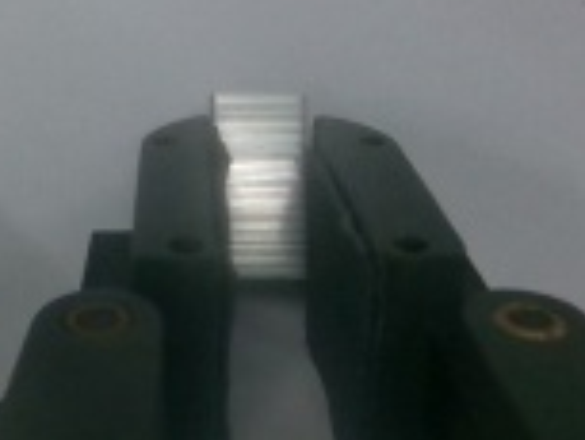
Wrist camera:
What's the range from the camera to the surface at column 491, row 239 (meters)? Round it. 0.12 meters
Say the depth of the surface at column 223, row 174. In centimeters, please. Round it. 9 centimeters
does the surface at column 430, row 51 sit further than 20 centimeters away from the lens No
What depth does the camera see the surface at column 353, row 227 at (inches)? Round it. 3 inches
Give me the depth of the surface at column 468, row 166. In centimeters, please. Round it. 12 centimeters
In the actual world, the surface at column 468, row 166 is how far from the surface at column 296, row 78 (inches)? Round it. 1 inch
